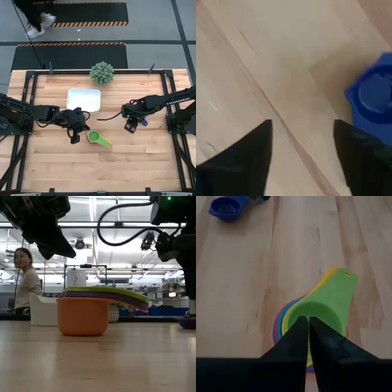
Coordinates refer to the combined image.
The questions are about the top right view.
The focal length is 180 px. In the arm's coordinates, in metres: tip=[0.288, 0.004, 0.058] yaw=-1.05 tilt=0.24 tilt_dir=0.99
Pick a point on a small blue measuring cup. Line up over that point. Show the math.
Small blue measuring cup: at (383, 96)
Going straight down, the gripper lands at: (306, 104)
Offset right in the picture ≈ 0.066 m
Offset up in the picture ≈ 0.010 m
Picture right, in the arm's axes = (cos(yaw), sin(yaw)) = (cos(-1.05), sin(-1.05)) = (0.498, -0.867)
Picture up, in the arm's axes = (-sin(yaw), cos(yaw)) = (0.867, 0.498)
Move = offset right × picture right + offset up × picture up = 0.066 × (0.498, -0.867) + 0.010 × (0.867, 0.498) = (0.042, -0.052) m
Goal = tip + move = (0.288, 0.004) + (0.042, -0.052) = (0.330, -0.048) m
Length of the move = √(0.042² + (-0.052)²) = 0.067 m
Lined up to begin with (within 0.02 m)? 0.067 ≥ 0.02, so no
